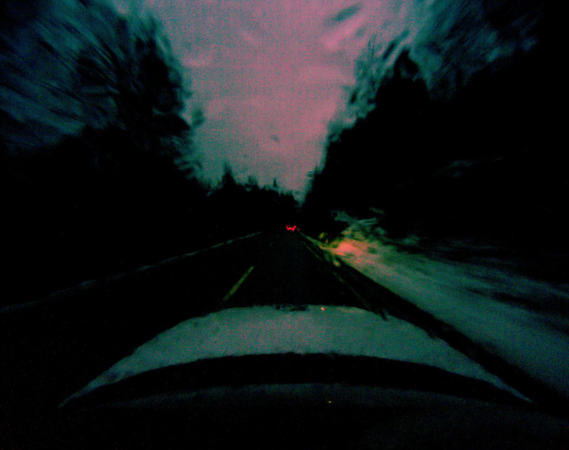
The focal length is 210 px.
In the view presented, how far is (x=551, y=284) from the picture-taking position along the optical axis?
345 centimetres

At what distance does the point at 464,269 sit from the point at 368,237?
7.23 metres

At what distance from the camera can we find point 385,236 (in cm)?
1075

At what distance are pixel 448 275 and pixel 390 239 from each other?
17.1 feet

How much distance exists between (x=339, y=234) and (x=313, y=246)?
323cm

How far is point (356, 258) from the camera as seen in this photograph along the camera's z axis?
8842 millimetres

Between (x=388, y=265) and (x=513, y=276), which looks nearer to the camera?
(x=513, y=276)

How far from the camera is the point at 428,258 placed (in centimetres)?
650

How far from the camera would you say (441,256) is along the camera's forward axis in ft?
19.9

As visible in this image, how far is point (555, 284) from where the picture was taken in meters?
3.42

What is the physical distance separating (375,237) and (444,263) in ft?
19.2

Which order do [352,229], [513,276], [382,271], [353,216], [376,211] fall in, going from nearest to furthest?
[513,276] → [382,271] → [352,229] → [376,211] → [353,216]

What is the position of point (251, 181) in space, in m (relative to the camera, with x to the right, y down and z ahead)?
(-10.87, -12.03, 61.88)

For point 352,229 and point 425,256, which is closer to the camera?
point 425,256

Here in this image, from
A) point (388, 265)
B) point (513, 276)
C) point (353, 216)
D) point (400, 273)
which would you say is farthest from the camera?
point (353, 216)

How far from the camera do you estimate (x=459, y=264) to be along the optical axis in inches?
209

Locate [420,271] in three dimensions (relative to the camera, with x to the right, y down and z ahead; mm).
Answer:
(3683, 1319, 5945)

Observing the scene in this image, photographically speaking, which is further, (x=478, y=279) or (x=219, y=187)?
(x=219, y=187)

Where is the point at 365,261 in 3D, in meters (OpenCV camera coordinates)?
(3.12, 1.51, 8.63)

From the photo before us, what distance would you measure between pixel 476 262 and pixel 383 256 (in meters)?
3.90

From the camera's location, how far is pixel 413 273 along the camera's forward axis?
20.1 ft

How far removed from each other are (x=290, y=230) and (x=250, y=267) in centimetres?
6024

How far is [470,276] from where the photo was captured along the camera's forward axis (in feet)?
15.6
